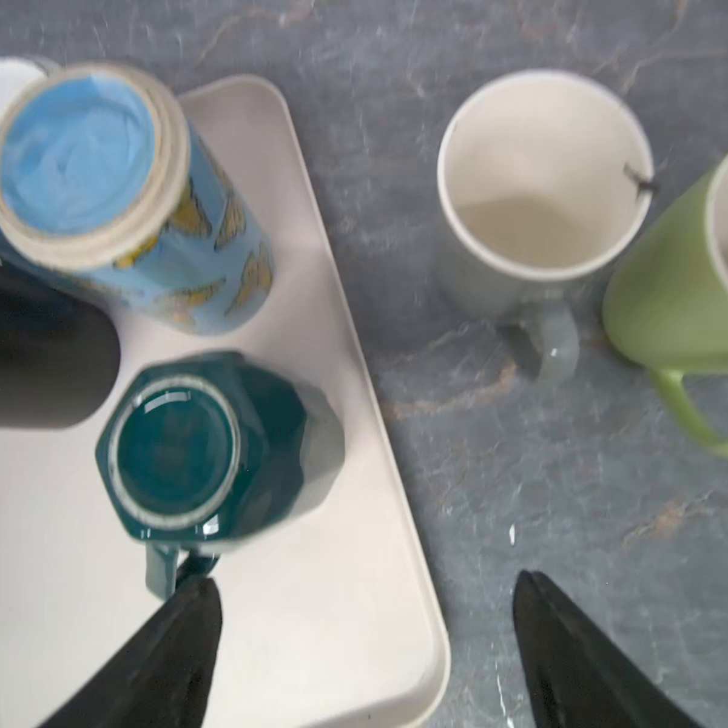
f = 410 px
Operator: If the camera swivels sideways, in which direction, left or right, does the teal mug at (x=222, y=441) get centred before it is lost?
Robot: Left.
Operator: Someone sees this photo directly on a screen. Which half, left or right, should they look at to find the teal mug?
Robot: Left.
